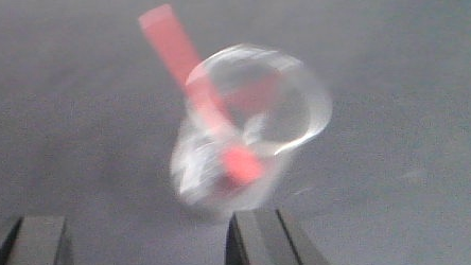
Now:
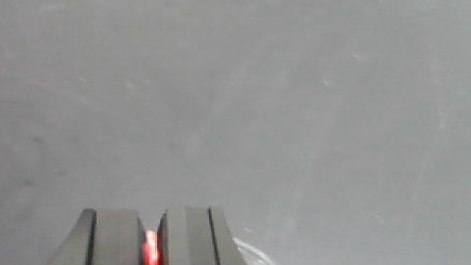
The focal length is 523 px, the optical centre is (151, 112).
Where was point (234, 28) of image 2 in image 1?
out of view
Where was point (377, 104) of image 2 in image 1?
[412, 21]
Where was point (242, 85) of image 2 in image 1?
[285, 9]
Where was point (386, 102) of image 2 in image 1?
[422, 20]
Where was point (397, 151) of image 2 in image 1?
[430, 55]
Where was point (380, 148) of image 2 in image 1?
[413, 53]
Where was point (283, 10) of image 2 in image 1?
out of view
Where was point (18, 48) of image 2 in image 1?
out of view
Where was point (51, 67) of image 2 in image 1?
out of view
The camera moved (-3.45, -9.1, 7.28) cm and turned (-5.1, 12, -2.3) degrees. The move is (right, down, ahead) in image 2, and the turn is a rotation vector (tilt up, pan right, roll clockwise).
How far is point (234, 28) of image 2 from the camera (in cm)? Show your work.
Match in image 1: out of view, so can't triangulate
Depth by eye ≈ 34.0 cm
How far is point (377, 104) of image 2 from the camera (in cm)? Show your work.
Match in image 1: (412, 21)
Lens distortion: small
With the camera's turn undone = (412, 21) rotated by (5.1, -12, 2.3) degrees = (294, -11)
Parallax in y = -11 − 104 = -115 px
Pixels from centre = -11 − 112 = -123 px
Depth = (focal length × move down − pixels from centre × move ahead) / parallax = (523 × (-9.1) − (-123) × 7.28) / (-115) = (-4759.3 − (-895.44)) / (-115) = -3863.86 / (-115) = 33.6 cm
